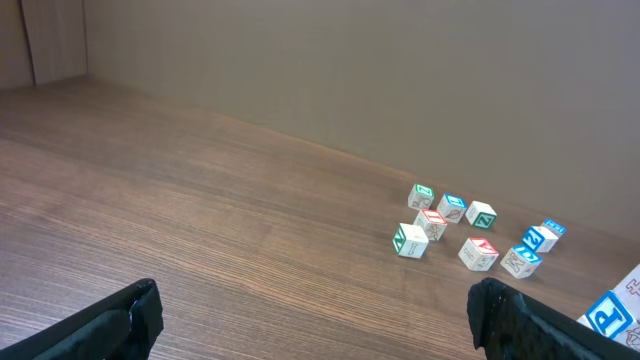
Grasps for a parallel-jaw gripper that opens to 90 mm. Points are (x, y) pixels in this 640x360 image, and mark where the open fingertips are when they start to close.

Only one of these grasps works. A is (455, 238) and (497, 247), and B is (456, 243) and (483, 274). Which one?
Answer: B

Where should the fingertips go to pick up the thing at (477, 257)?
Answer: [[454, 245], [497, 272]]

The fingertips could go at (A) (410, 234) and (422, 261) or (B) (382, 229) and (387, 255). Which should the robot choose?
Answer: A

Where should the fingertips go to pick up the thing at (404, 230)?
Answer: [[382, 228], [434, 266]]

